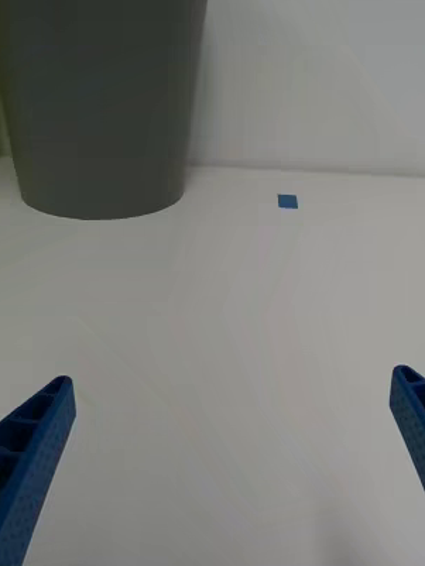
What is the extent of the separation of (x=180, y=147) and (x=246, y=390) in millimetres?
275

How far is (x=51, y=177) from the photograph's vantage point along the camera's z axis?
481mm

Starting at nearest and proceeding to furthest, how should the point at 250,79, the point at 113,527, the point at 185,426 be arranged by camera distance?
the point at 113,527 → the point at 185,426 → the point at 250,79

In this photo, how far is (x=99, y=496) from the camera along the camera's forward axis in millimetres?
242

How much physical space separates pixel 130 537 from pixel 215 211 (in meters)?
0.34

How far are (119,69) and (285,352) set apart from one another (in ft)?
0.84

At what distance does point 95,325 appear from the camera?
0.35 meters

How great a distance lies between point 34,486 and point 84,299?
0.845 ft

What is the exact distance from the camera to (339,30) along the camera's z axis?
1.796 ft

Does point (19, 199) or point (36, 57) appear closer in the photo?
point (36, 57)

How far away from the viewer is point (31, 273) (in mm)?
409

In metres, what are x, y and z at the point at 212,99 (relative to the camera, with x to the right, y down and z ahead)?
(0.000, -0.204, 0.601)

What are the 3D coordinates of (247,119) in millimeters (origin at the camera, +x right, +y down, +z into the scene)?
(39, -183, 607)

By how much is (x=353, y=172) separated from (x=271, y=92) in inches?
5.20

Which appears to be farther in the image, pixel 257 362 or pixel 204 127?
pixel 204 127

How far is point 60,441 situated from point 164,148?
371mm

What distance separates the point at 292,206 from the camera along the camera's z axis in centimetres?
53.3

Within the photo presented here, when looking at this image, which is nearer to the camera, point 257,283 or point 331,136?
point 257,283

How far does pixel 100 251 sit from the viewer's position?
0.44 metres

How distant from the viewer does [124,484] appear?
9.72 inches

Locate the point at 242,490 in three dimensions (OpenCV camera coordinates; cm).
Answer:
(1.3, 8.7, 24.3)

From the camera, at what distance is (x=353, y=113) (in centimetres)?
59.0

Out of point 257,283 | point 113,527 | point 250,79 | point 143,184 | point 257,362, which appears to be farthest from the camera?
point 250,79
